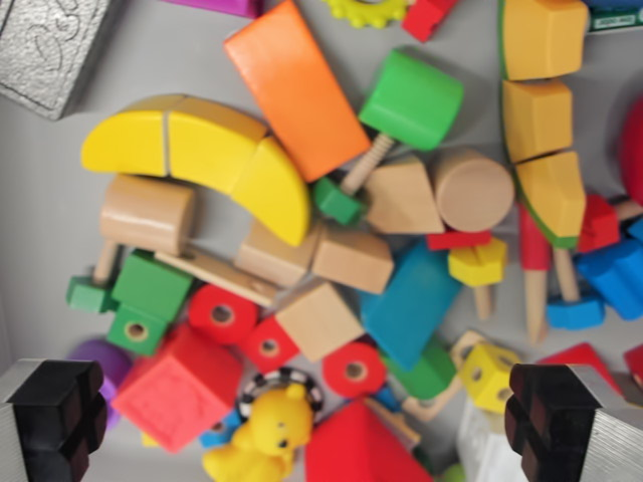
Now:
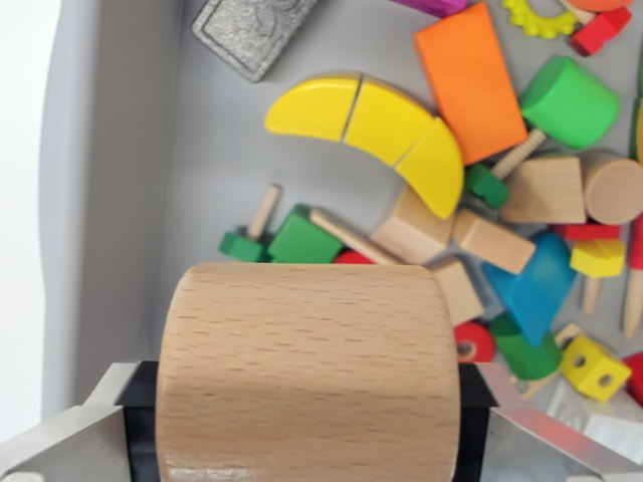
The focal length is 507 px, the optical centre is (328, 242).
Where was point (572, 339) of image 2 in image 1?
[471, 349]
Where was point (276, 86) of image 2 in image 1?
[96, 118]
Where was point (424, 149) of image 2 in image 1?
[253, 171]
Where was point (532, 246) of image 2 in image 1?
[390, 263]
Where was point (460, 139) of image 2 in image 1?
[297, 154]
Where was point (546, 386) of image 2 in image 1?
[455, 397]
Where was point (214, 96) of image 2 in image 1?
[32, 137]
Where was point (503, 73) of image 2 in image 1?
[329, 77]
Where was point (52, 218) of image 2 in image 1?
out of view
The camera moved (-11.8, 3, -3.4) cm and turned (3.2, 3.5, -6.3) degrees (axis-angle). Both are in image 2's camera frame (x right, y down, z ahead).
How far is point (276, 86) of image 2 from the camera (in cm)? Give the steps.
Same point in image 1: (96, 118)
Lens distortion: small
With the camera's turn undone = (96, 118) rotated by (-3.2, -3.5, 6.3) degrees = (75, 118)
Disparity in x = 75 - 276 = -201 px
Pixels from centre = 75 - 328 = -253 px
Depth = (focal length × move right - pixels from centre × move ahead) / disparity = (507 × (-11.8) - (-253) × (-3.4)) / (-201) = (-5982.6 - 860.2) / (-201) = -6842.8 / (-201) = 34.0 cm
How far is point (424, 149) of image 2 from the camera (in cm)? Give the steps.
Same point in image 1: (253, 171)
Lens distortion: small
With the camera's turn undone = (253, 171) rotated by (-3.2, -3.5, 6.3) degrees = (228, 190)
Disparity in x = 228 - 424 = -196 px
Pixels from centre = 228 - 328 = -100 px
Depth = (focal length × move right - pixels from centre × move ahead) / disparity = (507 × (-11.8) - (-100) × (-3.4)) / (-196) = (-5982.6 - 340) / (-196) = -6322.6 / (-196) = 32.3 cm
